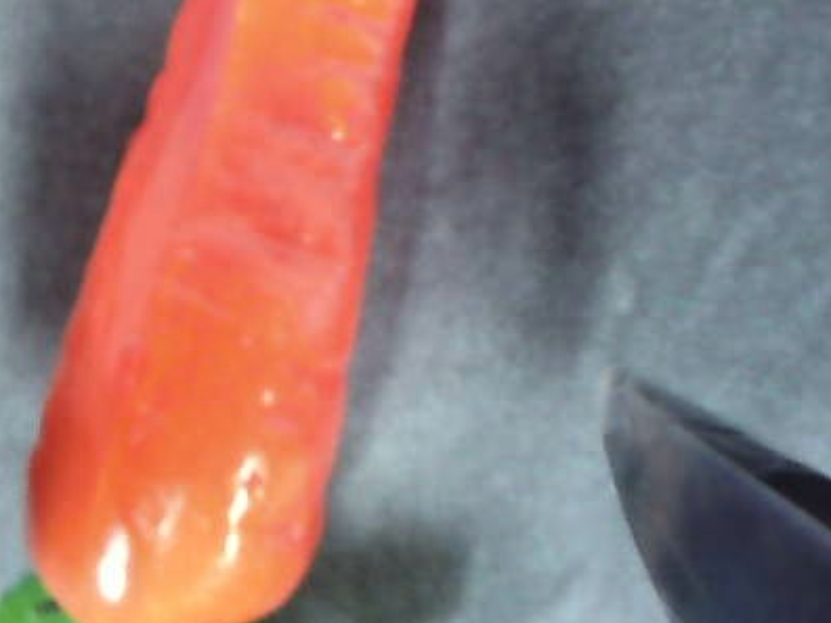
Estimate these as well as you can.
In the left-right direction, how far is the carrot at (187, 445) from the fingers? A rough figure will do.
1 centimeter left
